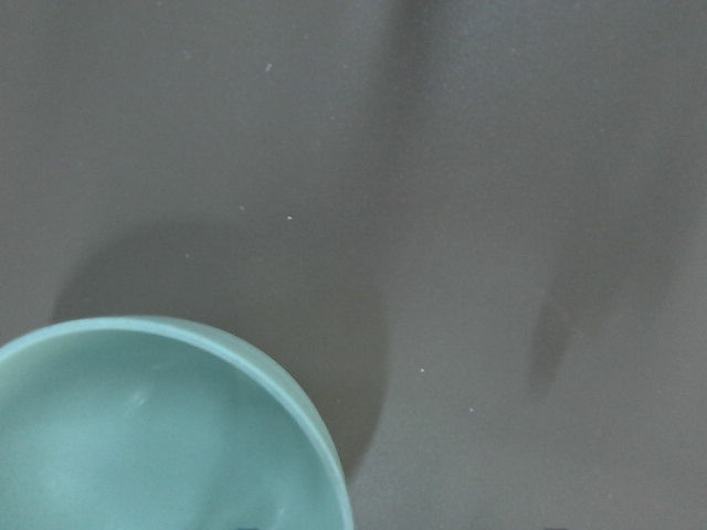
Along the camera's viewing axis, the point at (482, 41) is 17.8 centimetres out.
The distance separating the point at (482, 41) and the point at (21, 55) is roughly 16.9 centimetres.
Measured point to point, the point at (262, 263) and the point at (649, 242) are 14.1 centimetres apart.
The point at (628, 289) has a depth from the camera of 18.6 centimetres.
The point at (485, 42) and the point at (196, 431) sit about 17.9 centimetres from each other.
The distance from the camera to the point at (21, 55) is 18.9 centimetres.
